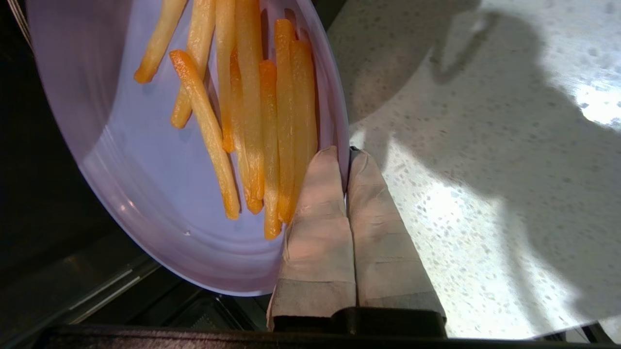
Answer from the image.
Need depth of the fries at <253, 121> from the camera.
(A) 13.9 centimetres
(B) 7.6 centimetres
(A) 13.9 centimetres
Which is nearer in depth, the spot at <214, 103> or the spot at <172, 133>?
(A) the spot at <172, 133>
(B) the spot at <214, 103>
(B) the spot at <214, 103>
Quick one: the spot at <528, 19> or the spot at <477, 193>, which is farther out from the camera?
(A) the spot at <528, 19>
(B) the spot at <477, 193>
(B) the spot at <477, 193>
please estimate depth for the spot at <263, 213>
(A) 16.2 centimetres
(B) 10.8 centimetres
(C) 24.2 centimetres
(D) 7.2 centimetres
(A) 16.2 centimetres
